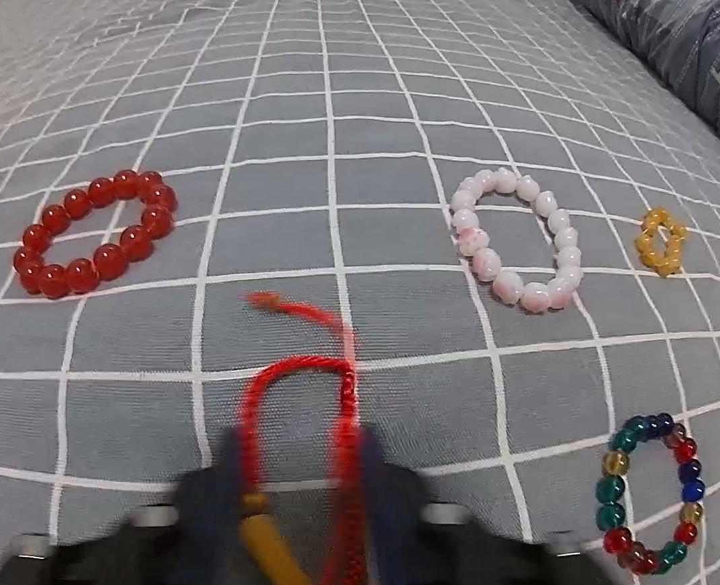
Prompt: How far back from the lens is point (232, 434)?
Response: ~10.8 cm

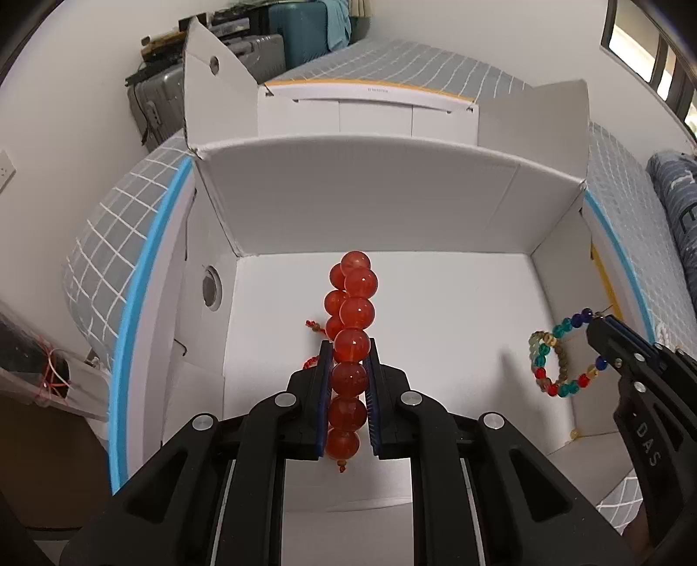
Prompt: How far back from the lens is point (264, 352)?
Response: ~20.0 cm

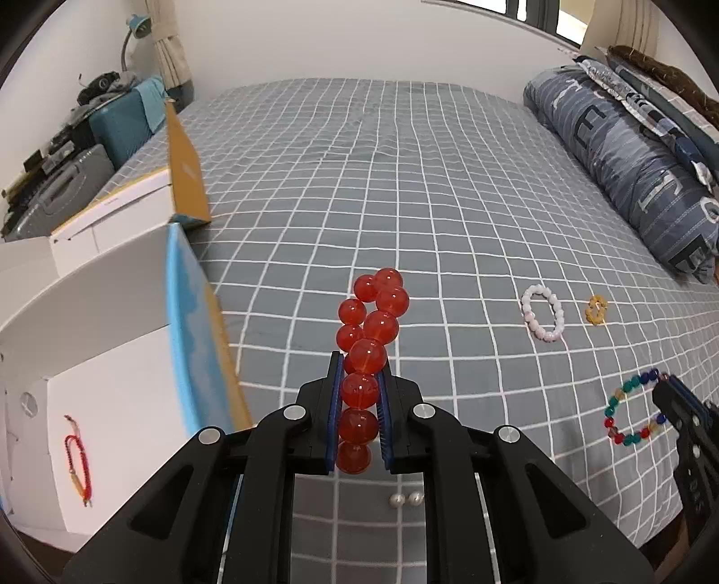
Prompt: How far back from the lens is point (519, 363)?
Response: ~23.6 cm

